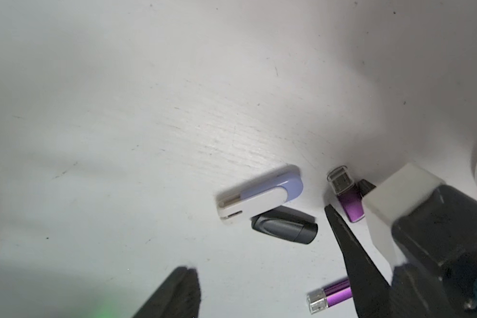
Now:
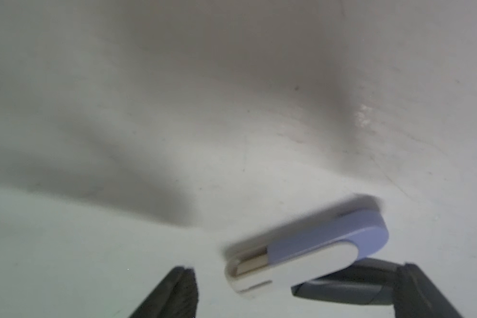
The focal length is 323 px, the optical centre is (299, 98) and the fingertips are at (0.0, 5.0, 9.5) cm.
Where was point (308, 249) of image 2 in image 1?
[262, 191]
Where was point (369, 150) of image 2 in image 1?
[291, 138]
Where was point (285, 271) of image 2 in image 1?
[249, 205]
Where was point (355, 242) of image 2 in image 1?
[285, 188]
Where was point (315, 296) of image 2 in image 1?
[266, 231]
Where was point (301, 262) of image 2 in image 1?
[257, 198]
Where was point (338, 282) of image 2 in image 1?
[278, 221]
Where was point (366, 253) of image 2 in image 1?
[291, 197]
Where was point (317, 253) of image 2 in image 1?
[266, 192]
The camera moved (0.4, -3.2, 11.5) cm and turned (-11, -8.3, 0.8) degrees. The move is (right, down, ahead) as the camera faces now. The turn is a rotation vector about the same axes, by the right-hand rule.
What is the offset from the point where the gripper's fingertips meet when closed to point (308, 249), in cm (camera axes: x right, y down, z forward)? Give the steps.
In image 1: (262, 191)
Lens distortion: small
Corrected for the turn = (262, 191) rotated by (11, 8.3, -0.8) degrees = (310, 126)
Shift in y = 126 - 249 = -123 px
Pixels from centre = 126 - 98 = 28 px
Depth = (focal length · move down - pixels from centre · move ahead) / shift = (323 · (-3.2) - 28 · 11.5) / (-123) = (-1033.6 - 322) / (-123) = -1355.6 / (-123) = 11.0 cm
Right of the camera ≈ 0.3 cm
Down from the camera ≈ 4.8 cm
Offset = (right, down, depth) - fingertips = (0.3, 4.8, 11.0) - (0.0, 5.0, 9.5) = (0.3, -0.2, 1.5) cm
Would the fingertips close on that exact spot? maybe
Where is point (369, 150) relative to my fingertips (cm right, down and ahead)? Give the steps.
In image 1: (291, 138)
Lens distortion: small
Corrected for the turn = (291, 138) rotated by (11, 8.3, -0.8) degrees = (338, 75)
Shift in y = 75 - 150 = -75 px
Pixels from centre = 75 - 98 = -23 px
Depth = (focal length · move down - pixels from centre · move ahead) / shift = (323 · (-3.2) - (-23) · 11.5) / (-75) = (-1033.6 - (-264.5)) / (-75) = -769.1 / (-75) = 10.3 cm
Right of the camera = (x - centre x) · depth / focal length = (369 - 299) · 10.3 / 323 = 2.2 cm
Down from the camera = (y - centre y) · depth / focal length = (150 - 98) · 10.3 / 323 = 1.7 cm
Offset = (right, down, depth) - fingertips = (2.2, 1.7, 10.3) - (0.0, 5.0, 9.5) = (2.2, -3.3, 0.8) cm
Would the fingertips close on that exact spot? no
